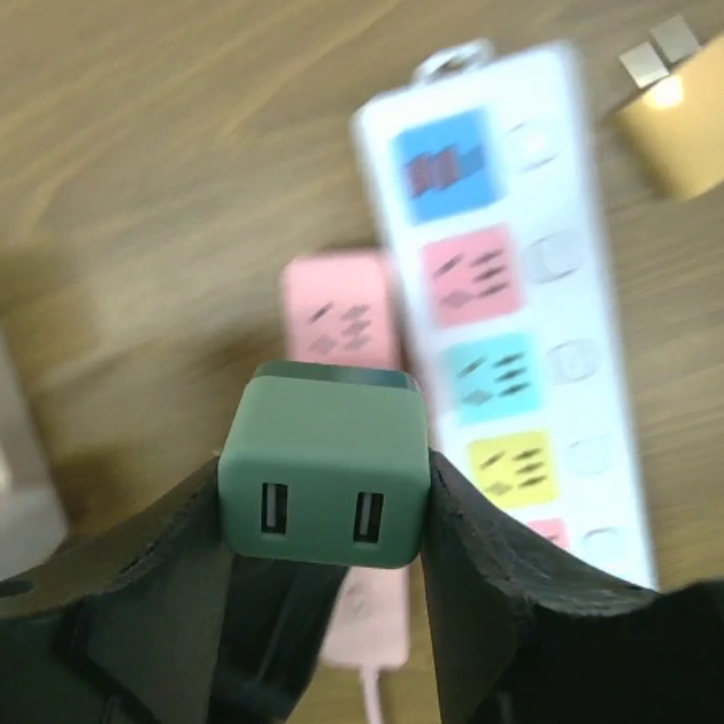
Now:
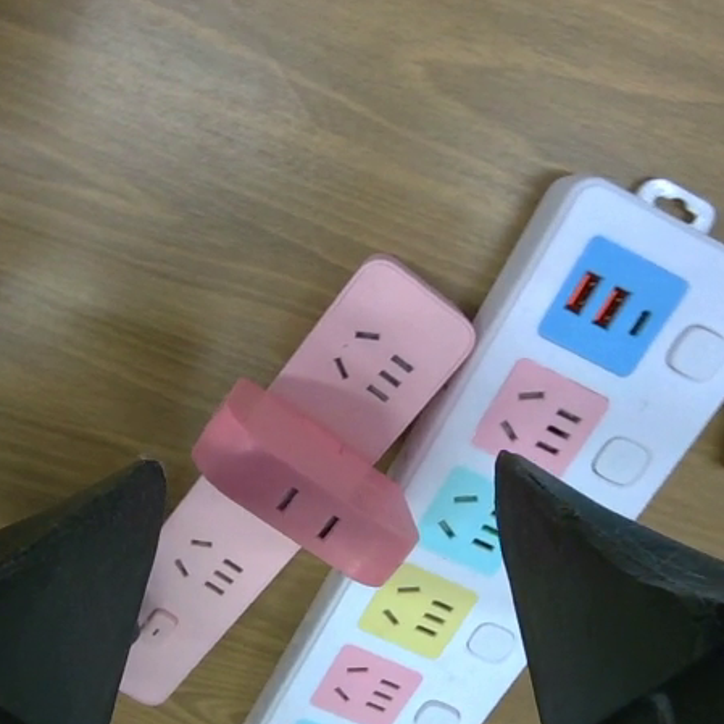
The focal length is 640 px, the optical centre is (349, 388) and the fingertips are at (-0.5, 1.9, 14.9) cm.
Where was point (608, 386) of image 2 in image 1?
[498, 213]
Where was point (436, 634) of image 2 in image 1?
[545, 477]
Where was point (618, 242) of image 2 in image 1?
[416, 124]
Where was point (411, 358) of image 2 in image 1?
[359, 303]
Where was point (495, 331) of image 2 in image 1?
[392, 243]
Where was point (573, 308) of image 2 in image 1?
[423, 190]
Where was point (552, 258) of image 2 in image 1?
[382, 173]
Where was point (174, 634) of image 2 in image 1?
[379, 607]
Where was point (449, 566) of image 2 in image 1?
[505, 423]
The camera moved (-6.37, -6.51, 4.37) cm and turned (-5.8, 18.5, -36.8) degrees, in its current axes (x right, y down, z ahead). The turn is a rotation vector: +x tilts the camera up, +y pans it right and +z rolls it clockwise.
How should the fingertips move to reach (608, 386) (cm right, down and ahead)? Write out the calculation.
In image 1: (498, 213)
Lens distortion: small
Without the rotation = (498, 213) rotated by (5.8, -18.5, 36.8) degrees = (397, 215)
Disparity in x = 397 - 608 = -211 px
Pixels from centre = 397 - 349 = 48 px
Depth = (focal length · move right - pixels from centre · move ahead) / disparity = (640 · (-6.37) - 48 · 4.37) / (-211) = (-4076.8 - 209.76) / (-211) = -4286.56 / (-211) = 20.3 cm
Right of the camera = (x - centre x) · depth / focal length = (608 - 349) · 20.3 / 640 = 8.2 cm
Down from the camera = (y - centre y) · depth / focal length = (386 - 388) · 20.3 / 640 = -0.1 cm
From the fingertips = (right, down, depth) - fingertips = (8.2, -0.1, 20.3) - (-0.5, 1.9, 14.9) = (8.7, -2.0, 5.4) cm
Between the fingers? no
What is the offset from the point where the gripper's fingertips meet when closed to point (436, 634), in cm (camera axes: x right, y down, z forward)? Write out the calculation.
In image 1: (545, 477)
Lens distortion: small
Without the rotation = (545, 477) rotated by (5.8, -18.5, 36.8) degrees = (277, 446)
Disparity in y = 446 - 634 = -188 px
Pixels from centre = 446 - 388 = 58 px
Depth = (focal length · move down - pixels from centre · move ahead) / disparity = (640 · (-6.51) - 58 · 4.37) / (-188) = (-4166.4 - 253.46) / (-188) = -4419.86 / (-188) = 23.5 cm
Right of the camera = (x - centre x) · depth / focal length = (436 - 349) · 23.5 / 640 = 3.2 cm
Down from the camera = (y - centre y) · depth / focal length = (634 - 388) · 23.5 / 640 = 9.0 cm
From the fingertips = (right, down, depth) - fingertips = (3.2, 9.0, 23.5) - (-0.5, 1.9, 14.9) = (3.7, 7.1, 8.6) cm
Between the fingers? no
